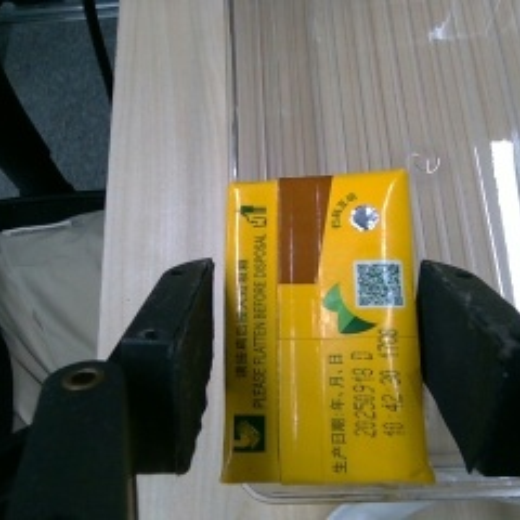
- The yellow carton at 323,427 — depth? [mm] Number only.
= 76
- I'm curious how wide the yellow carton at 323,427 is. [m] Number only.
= 0.032
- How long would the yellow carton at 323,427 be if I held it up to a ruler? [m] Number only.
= 0.057
